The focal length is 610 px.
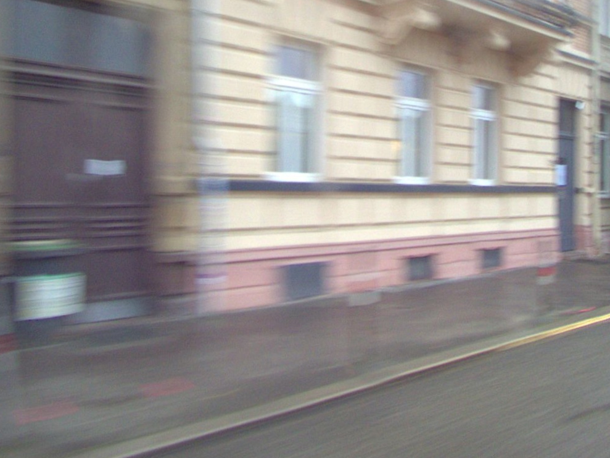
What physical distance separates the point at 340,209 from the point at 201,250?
2.23 meters

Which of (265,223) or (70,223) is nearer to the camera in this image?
(70,223)

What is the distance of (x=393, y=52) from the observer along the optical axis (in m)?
9.18

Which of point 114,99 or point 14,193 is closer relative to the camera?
point 14,193

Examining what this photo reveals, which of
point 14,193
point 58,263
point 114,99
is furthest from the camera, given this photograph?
point 114,99

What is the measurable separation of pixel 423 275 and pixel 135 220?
4885 mm

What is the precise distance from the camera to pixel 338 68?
335 inches

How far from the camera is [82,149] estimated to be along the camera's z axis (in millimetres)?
6495

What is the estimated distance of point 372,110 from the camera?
29.3ft

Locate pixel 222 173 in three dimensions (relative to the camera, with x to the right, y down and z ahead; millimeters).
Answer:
(-994, -642, 7385)

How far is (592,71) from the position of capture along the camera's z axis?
13.4m

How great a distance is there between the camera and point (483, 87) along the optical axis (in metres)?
11.6

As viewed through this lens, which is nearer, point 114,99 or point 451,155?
point 114,99

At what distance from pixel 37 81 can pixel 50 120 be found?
1.30 feet

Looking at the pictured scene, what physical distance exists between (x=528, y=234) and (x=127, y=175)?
8024 millimetres

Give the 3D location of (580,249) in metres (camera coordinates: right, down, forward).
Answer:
(6.00, 0.42, 13.31)

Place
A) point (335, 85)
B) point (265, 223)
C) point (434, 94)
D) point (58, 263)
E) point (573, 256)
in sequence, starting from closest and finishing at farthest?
point (58, 263) → point (265, 223) → point (335, 85) → point (434, 94) → point (573, 256)

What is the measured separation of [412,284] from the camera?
934 cm

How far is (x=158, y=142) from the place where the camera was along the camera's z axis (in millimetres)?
7034

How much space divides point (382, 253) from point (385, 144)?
1592 mm

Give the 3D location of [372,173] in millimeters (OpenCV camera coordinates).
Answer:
(1003, -801, 9011)

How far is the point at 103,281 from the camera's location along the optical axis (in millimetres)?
6782

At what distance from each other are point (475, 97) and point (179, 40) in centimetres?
582
